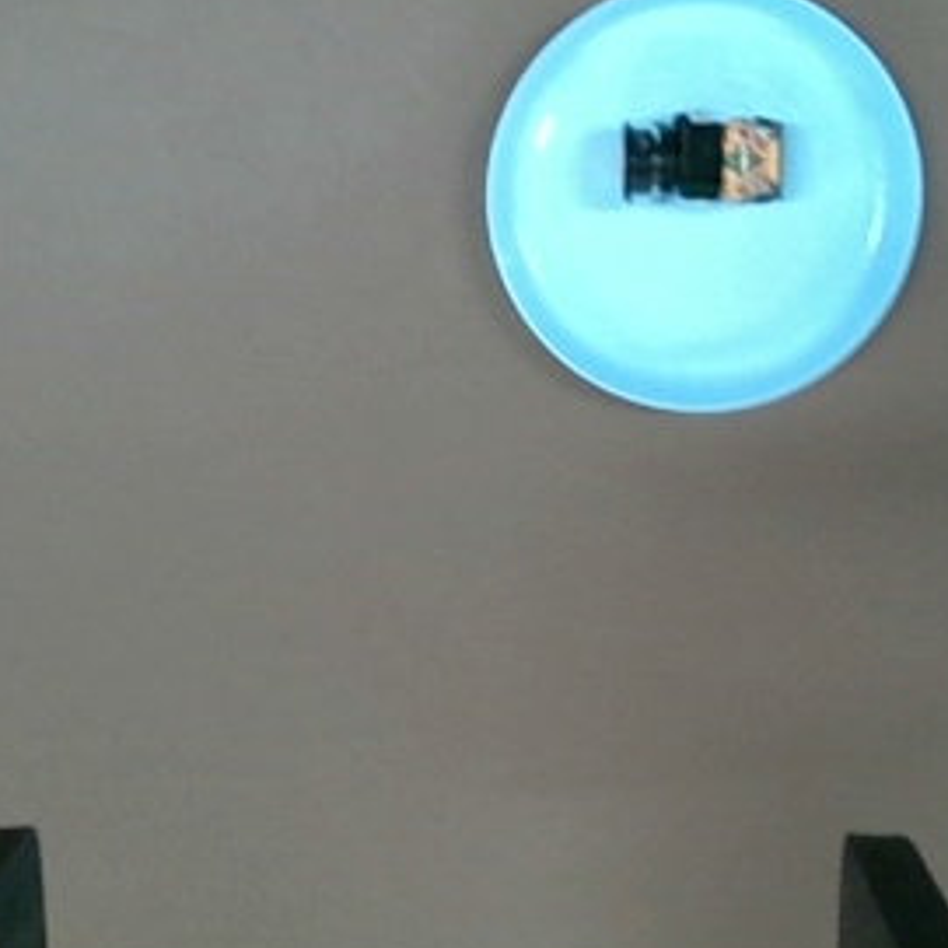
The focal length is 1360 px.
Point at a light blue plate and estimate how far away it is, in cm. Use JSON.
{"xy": [676, 302], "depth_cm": 60.5}
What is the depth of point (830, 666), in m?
0.64
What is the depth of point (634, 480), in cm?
62.7
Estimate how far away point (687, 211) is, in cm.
59.6
